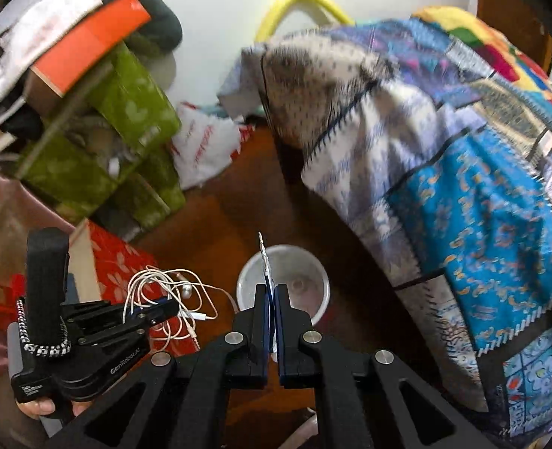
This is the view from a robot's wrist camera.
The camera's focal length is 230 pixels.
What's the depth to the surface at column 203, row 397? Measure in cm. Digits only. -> 4.8
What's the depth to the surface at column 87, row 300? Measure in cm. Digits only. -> 35.6
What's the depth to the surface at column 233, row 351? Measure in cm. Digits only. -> 7.1
